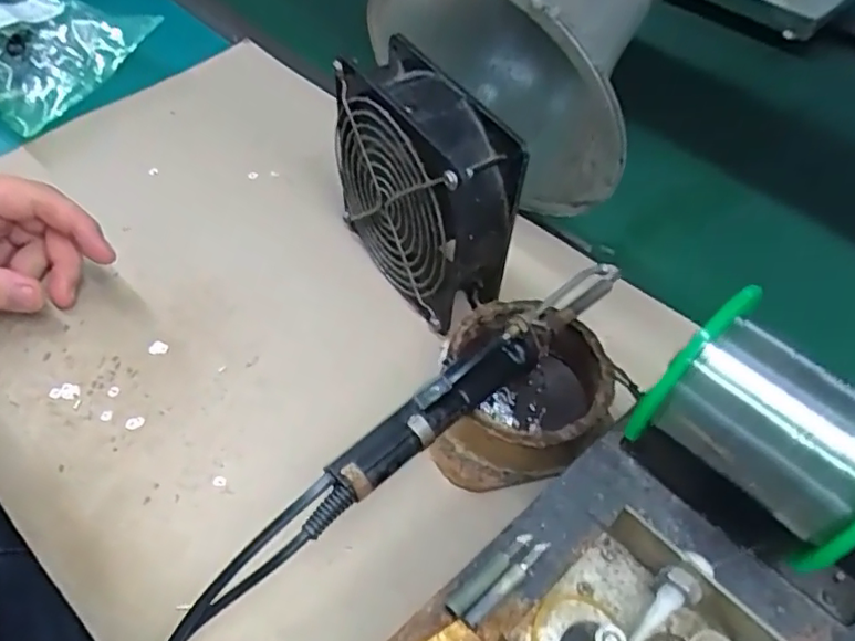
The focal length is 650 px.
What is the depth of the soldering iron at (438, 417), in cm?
30.4
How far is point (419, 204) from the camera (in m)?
0.345
